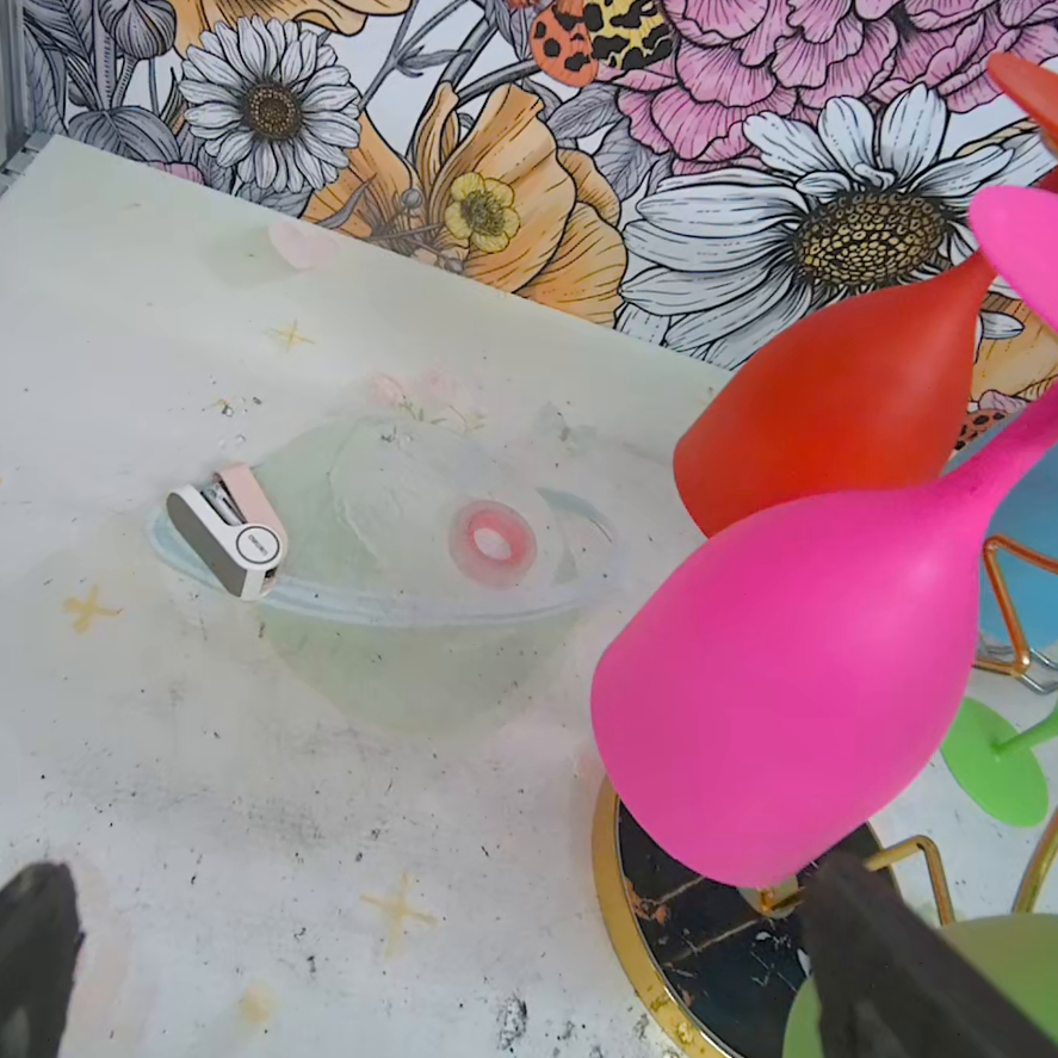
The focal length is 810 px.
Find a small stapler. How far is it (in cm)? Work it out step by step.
Position in the image: (223, 512)
Endpoints: (204, 484), (269, 591)
Size in pixels = √((269 - 204)² + (591 - 484)²) = 125 px
Actual size ≈ 6.1 cm
Depth = focal length · actual size / size in pixels = 810 · 6.1 / 125 = 39.5 cm
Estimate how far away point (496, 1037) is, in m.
0.317
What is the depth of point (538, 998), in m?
0.330
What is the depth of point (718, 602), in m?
0.212
